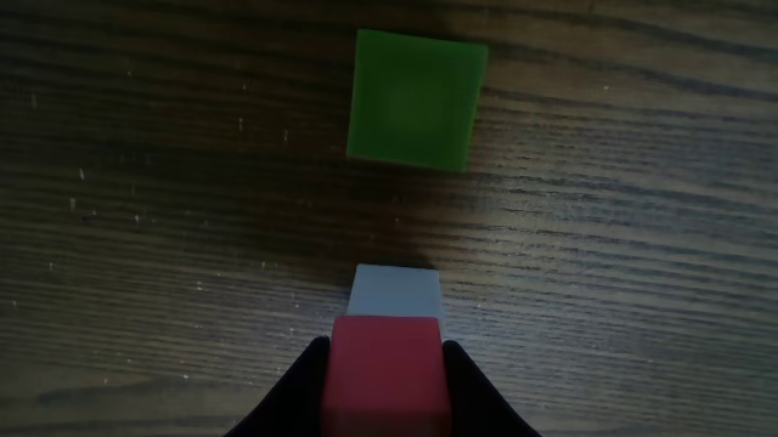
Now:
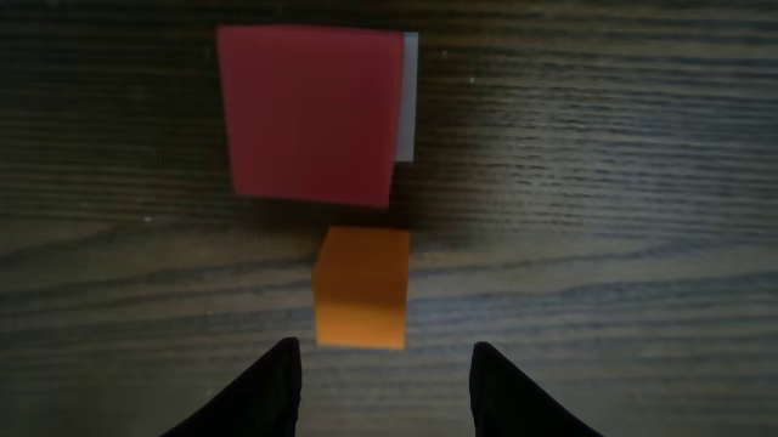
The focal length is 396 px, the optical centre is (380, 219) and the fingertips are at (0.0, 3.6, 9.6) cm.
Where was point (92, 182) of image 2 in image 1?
[142, 346]
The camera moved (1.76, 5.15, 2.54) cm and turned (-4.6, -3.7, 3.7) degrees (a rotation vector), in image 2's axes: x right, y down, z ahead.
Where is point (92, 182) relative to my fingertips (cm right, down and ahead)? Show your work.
Same point in image 1: (142, 346)
Lens distortion: small
With the camera's turn undone = (142, 346) rotated by (4.6, 3.7, -3.7) degrees = (188, 321)
Shift in y = 321 - 182 = 139 px
Pixels from centre = 321 - 219 = 102 px
Depth = (focal length · move down - pixels from centre · move ahead) / shift = (396 · 5.15 - 102 · 2.54) / 139 = (2039.4 - 259.08) / 139 = 1780.32 / 139 = 12.8 cm
Right of the camera = (x - centre x) · depth / focal length = (92 - 380) · 12.8 / 396 = -9.3 cm
Down from the camera = (y - centre y) · depth / focal length = (182 - 219) · 12.8 / 396 = -1.2 cm
Offset = (right, down, depth) - fingertips = (-9.3, -1.2, 12.8) - (0.0, 3.6, 9.6) = (-9.3, -4.8, 3.2) cm
Would the fingertips close on that exact spot? no
